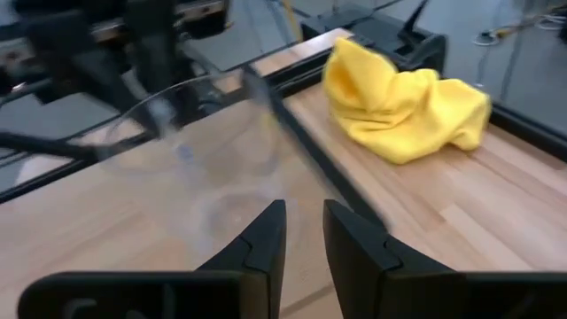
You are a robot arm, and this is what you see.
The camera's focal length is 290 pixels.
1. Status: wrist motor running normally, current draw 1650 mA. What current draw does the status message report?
1650 mA
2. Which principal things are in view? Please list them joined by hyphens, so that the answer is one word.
Cloth-container-table-gripper
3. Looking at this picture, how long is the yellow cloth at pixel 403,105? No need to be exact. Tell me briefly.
The actual length of the yellow cloth at pixel 403,105 is close to 23cm.
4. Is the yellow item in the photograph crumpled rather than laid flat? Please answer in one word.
Yes
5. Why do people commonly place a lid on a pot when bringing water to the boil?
A lid retains heat, so the water boils sooner.
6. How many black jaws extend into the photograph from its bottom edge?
There are two black jaws.
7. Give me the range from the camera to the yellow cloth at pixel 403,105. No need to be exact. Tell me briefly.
The yellow cloth at pixel 403,105 lies at roughly 41cm from the camera.
